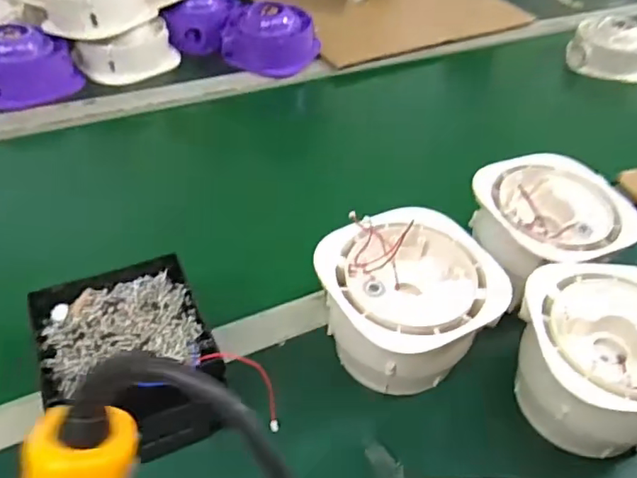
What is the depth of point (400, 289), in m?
0.435
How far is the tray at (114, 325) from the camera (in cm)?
43.8
